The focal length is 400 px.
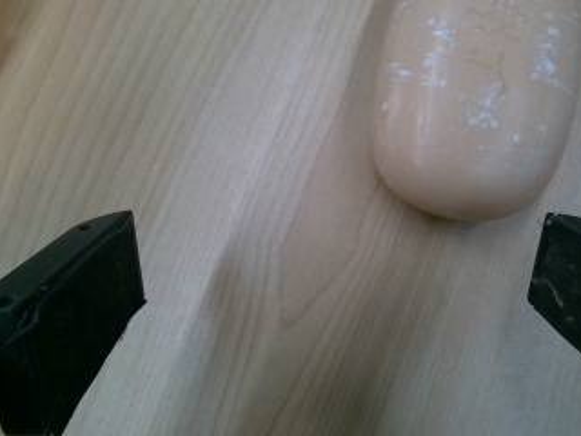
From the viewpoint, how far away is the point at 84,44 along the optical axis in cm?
15.0

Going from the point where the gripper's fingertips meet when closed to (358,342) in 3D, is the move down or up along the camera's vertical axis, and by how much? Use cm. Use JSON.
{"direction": "down", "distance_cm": 3.6}

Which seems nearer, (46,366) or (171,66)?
(46,366)

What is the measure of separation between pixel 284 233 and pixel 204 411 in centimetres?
6.0

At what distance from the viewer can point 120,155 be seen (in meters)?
0.140

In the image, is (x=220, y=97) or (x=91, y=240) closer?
(x=91, y=240)

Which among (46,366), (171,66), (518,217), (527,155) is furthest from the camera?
(171,66)

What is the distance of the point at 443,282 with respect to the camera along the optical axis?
12.2 centimetres

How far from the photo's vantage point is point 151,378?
0.124 meters

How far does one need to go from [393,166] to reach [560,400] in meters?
0.085

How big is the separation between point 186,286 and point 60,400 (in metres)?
0.065

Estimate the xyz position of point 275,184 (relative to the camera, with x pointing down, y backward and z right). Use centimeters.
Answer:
(-1.1, -13.3, -0.5)

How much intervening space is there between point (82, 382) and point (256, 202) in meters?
0.076

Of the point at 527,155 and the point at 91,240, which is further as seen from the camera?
the point at 527,155

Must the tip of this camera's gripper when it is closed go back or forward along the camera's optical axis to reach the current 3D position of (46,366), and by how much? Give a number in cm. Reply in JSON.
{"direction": "back", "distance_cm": 5.1}

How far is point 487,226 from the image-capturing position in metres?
0.125

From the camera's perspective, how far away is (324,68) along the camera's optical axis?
139mm

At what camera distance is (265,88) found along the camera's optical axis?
0.459 feet

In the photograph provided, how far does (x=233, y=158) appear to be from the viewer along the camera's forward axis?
136 millimetres

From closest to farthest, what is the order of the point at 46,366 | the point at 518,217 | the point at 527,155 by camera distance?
1. the point at 46,366
2. the point at 527,155
3. the point at 518,217

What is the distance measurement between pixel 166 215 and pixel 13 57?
0.090 m

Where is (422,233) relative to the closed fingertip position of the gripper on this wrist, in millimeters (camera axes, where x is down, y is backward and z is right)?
(3, -14, 31)

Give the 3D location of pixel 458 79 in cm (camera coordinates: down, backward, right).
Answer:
(-3.8, -10.6, 4.5)

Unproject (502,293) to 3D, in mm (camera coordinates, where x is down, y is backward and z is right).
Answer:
(23, -121, 65)

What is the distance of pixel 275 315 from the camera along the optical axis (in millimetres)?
125

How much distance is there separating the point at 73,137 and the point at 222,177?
2.28 inches

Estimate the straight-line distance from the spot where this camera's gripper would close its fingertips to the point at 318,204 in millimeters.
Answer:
20
